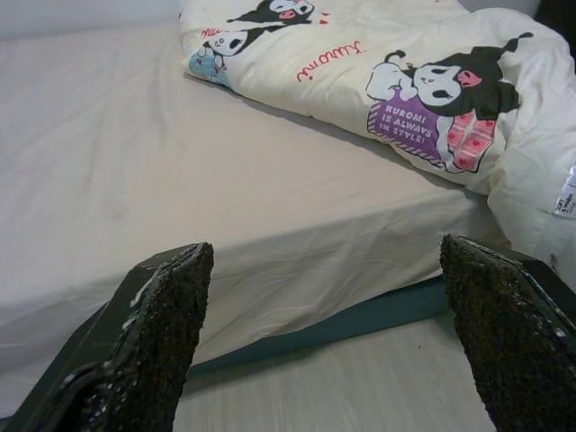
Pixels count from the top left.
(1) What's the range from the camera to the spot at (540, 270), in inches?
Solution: 2.8 inches.
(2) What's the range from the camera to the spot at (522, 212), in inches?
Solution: 18.4 inches.
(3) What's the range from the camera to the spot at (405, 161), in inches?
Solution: 23.4 inches.
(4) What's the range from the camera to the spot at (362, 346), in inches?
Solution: 33.6 inches.
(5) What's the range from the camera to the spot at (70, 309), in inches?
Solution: 21.8 inches.
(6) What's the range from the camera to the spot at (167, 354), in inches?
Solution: 2.9 inches.
